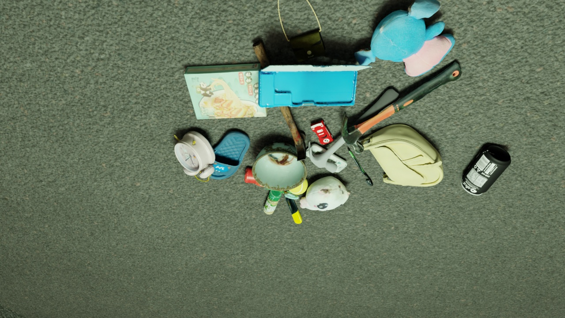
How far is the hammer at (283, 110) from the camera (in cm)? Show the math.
Edges: (256, 39), (305, 158)
Physical span across the view ≈ 33.1 cm
Span in the image = √((305 − 256)² + (158 − 39)²) = 129 px
Focal length ≈ 410 px
Depth = focal length × physical span ÷ span in the image = 410 × 33.1 ÷ 129 = 105.2 cm
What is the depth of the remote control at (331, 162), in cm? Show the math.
Edges: (307, 148), (343, 169)
Physical span across the view ≈ 12.6 cm
Span in the image = √((343 − 307)² + (169 − 148)²) = 42 px
Depth = focal length × physical span ÷ span in the image = 410 × 12.6 ÷ 42 = 123.0 cm
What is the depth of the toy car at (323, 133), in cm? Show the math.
Edges: (315, 120), (328, 143)
Physical span across the view ≈ 7.5 cm
Span in the image = √((328 − 315)² + (143 − 120)²) = 26 px
Depth = focal length × physical span ÷ span in the image = 410 × 7.5 ÷ 26 = 118.3 cm
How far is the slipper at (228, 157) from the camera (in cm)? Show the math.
Edges: (240, 130), (215, 179)
Physical span across the view ≈ 16.4 cm
Span in the image = √((240 − 215)² + (179 − 130)²) = 55 px
Depth = focal length × physical span ÷ span in the image = 410 × 16.4 ÷ 55 = 122.3 cm
